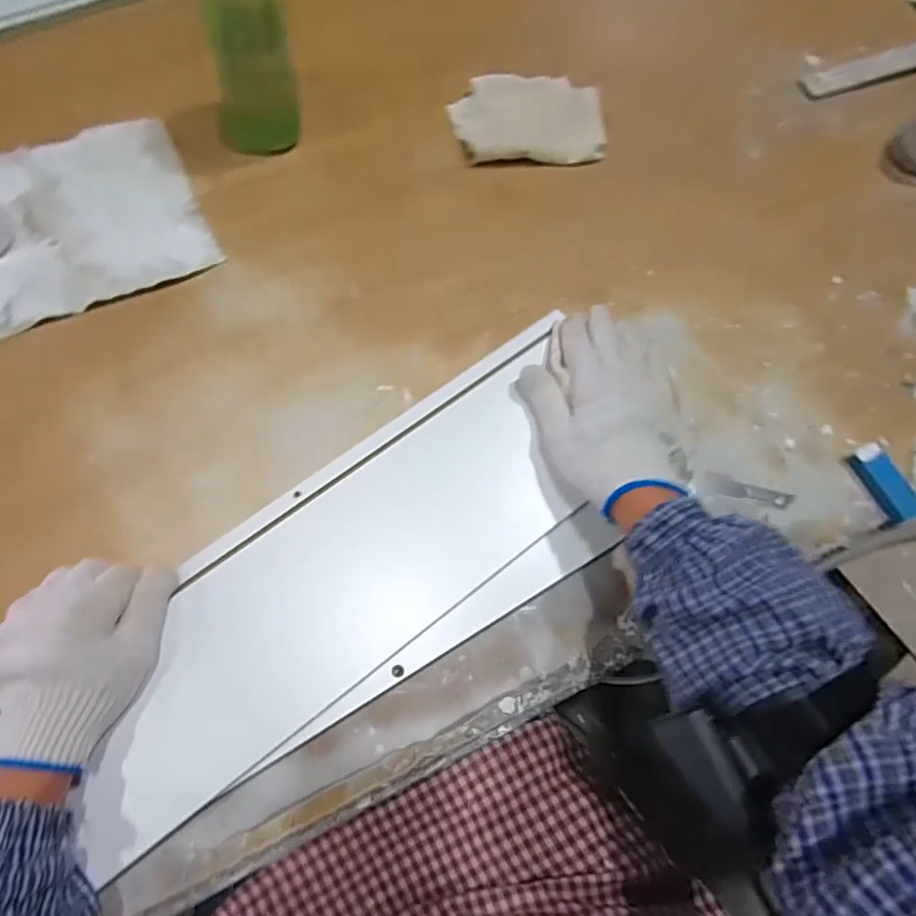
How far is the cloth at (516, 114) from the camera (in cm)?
58.1
